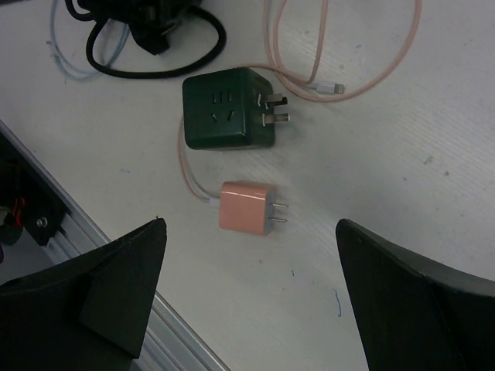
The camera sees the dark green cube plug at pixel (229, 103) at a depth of 0.22 m.
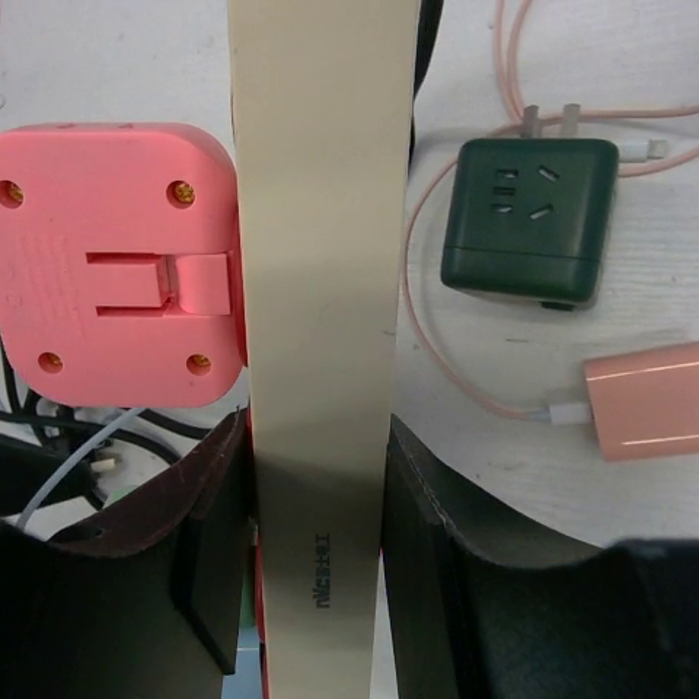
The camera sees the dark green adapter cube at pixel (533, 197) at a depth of 0.20 m.
